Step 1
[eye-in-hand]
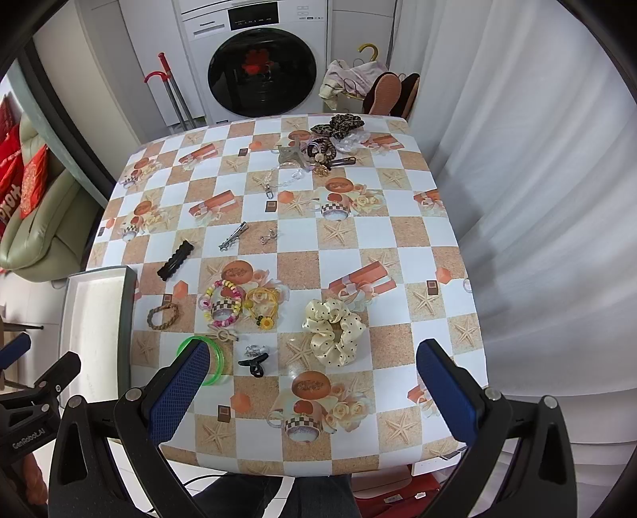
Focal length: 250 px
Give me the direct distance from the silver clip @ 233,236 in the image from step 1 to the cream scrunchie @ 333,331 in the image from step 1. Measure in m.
0.225m.
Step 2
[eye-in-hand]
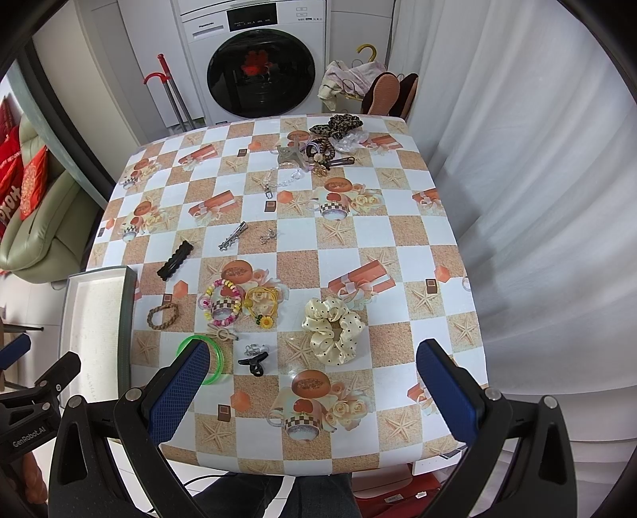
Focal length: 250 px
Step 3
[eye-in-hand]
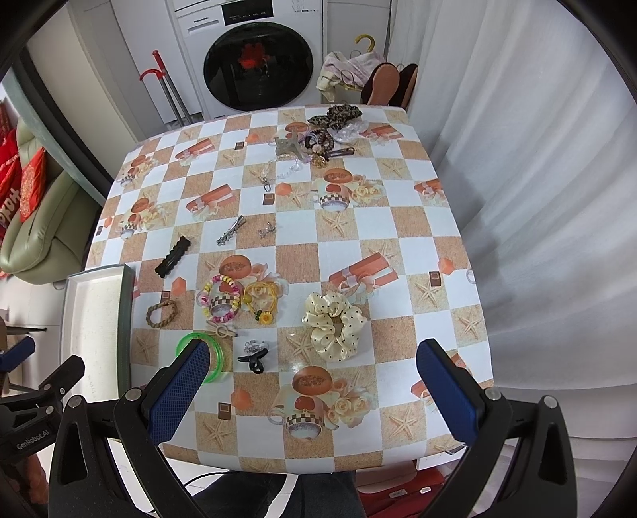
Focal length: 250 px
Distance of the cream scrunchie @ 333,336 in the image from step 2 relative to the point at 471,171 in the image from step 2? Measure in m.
0.557m.
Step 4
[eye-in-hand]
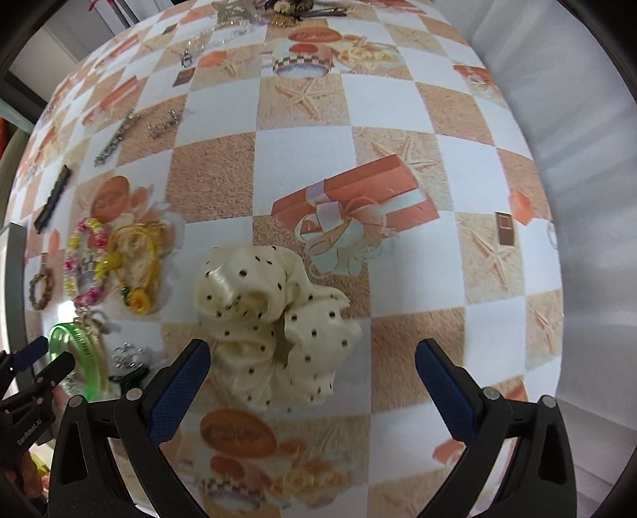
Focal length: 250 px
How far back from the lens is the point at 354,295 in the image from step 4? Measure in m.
0.139m.
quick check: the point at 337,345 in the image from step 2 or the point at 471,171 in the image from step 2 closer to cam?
The point at 337,345 in the image from step 2.
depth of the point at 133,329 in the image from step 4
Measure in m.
0.136m.
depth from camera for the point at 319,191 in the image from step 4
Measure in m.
0.144m.
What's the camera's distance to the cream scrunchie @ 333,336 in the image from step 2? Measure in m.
0.323m.
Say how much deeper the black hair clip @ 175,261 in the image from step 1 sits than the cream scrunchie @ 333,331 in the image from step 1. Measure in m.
0.051m.
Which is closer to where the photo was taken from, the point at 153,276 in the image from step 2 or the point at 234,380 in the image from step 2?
The point at 234,380 in the image from step 2.
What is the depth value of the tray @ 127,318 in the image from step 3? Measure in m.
0.330m.
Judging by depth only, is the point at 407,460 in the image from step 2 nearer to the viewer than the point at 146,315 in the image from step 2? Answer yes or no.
Yes.
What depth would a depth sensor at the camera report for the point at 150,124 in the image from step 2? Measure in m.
0.826m.
